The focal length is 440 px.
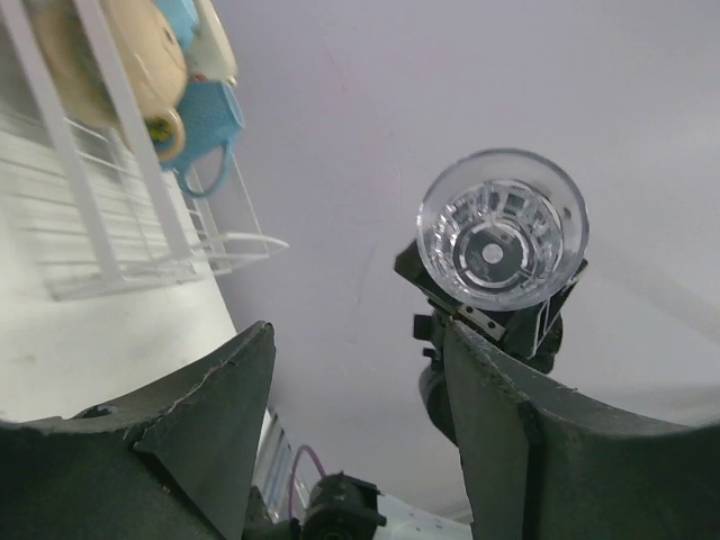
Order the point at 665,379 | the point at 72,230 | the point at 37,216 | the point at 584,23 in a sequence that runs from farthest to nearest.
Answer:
the point at 665,379 → the point at 584,23 → the point at 72,230 → the point at 37,216

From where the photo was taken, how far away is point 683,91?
665mm

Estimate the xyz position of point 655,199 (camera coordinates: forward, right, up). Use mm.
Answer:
(688, 464, 118)

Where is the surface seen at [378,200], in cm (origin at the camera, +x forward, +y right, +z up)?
(69.4, 2.8, 11.6)

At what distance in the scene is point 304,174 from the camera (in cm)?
69.1

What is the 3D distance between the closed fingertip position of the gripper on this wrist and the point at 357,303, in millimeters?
568

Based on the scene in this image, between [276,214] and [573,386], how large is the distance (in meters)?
0.569

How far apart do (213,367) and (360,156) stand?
0.625 meters

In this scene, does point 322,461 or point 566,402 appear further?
point 322,461

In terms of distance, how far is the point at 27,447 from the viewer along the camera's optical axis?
0.144 ft

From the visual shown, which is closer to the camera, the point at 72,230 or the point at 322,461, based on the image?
the point at 72,230

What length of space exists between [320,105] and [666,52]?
1.735 feet

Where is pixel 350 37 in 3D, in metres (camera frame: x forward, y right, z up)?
(0.678, -0.016, 0.366)

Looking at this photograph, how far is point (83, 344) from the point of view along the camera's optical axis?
1.093ft

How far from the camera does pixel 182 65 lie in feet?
1.210

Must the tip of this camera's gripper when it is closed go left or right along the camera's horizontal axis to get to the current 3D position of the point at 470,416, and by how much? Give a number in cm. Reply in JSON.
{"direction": "right", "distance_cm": 2.7}

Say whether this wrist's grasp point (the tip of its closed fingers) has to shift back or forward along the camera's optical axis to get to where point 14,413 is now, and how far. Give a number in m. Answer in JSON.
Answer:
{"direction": "forward", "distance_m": 0.105}

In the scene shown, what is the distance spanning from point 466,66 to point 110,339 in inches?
23.96

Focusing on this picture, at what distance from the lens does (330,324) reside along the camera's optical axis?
722 mm

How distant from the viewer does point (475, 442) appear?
0.346ft

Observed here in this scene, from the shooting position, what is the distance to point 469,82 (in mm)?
674

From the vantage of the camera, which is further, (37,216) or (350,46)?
(350,46)

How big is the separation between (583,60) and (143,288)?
0.687 metres

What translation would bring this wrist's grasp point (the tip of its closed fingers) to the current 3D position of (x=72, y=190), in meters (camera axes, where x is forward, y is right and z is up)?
(0.160, -0.204, 0.078)

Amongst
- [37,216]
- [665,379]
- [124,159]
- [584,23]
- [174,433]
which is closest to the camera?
[174,433]

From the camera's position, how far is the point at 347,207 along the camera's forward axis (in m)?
0.696

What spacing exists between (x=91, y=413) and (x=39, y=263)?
1.008 ft
